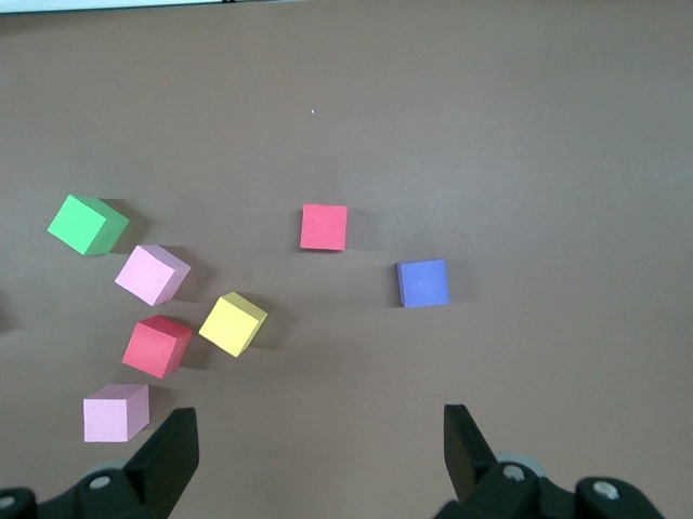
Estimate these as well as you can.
**How wide is the pink block at (x=153, y=275) from the gripper's point of view? A rough figure will do.**
approx. 8 centimetres

**What is the depth value of the pink block at (x=153, y=275)? A rough figure will do.**
approx. 57 centimetres

**How wide should I open the fingers to get around the pink cube at (x=159, y=341)? A rough figure will do.**
approx. 7 centimetres

**Find the distance between the green block at (x=85, y=222) and the camera. A rough figure will do.**
approx. 56 centimetres

**what is distance between the yellow block at (x=234, y=321) and the pink cube at (x=159, y=341)
A rough figure will do.**
approx. 11 centimetres

